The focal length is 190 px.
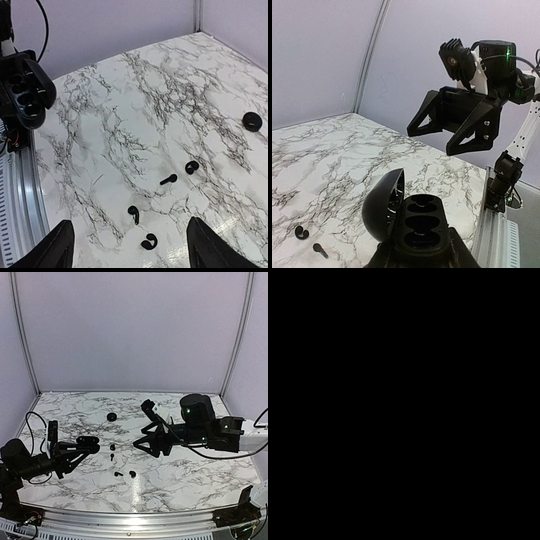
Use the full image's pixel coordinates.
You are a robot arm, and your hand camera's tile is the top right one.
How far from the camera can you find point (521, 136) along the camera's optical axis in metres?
0.49

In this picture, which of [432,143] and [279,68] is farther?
[432,143]

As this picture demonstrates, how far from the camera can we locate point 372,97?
3.158 ft

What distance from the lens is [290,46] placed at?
530mm

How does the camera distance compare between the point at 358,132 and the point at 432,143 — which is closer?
the point at 358,132

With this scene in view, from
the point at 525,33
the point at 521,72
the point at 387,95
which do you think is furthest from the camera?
the point at 387,95

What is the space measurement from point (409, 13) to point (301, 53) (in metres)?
0.53

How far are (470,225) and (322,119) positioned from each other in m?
0.70

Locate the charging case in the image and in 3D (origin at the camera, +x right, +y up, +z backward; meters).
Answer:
(420,220), at (0.007, -0.044, -0.089)

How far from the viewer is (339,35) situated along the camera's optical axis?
70.0 centimetres

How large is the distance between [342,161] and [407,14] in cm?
73.0

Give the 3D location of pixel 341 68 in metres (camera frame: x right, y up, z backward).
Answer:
(-0.299, 0.300, -0.800)

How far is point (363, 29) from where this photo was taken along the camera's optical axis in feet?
2.65

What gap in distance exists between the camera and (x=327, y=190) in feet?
1.31

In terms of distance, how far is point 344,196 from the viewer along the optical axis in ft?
1.32

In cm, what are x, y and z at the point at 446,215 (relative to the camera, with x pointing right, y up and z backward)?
(9.9, -20.0, -42.7)

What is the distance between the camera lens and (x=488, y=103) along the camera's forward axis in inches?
8.61

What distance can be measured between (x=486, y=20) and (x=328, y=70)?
701mm
